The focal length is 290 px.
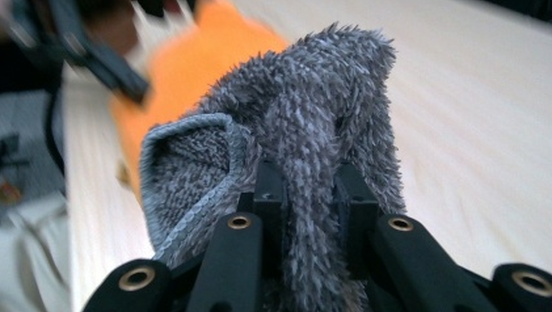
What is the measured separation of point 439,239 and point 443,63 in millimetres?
236

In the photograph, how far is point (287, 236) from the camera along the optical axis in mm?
80

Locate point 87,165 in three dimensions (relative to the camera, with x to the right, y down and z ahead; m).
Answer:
(-0.152, 0.008, 0.228)

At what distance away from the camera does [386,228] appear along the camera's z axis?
0.067 metres

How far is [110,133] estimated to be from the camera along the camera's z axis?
25.4 centimetres

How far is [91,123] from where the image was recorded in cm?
26.4

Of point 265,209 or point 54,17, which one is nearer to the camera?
point 265,209

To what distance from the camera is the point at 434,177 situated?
0.216 meters

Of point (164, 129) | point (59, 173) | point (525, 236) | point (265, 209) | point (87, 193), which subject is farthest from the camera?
point (59, 173)

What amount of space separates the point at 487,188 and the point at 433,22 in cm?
29.9

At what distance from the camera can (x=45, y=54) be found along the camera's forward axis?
0.493 feet

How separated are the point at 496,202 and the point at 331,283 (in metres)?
0.188

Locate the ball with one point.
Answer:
[188,71]

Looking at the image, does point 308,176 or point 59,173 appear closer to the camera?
point 308,176

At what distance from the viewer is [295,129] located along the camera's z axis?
3.56 inches

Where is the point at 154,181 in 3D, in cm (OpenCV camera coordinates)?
(-5.4, 1.1, 12.5)

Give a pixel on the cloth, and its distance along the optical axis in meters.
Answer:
[306, 109], 0.092 meters

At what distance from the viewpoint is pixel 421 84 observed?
0.300 m

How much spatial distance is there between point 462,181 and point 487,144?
0.054 metres
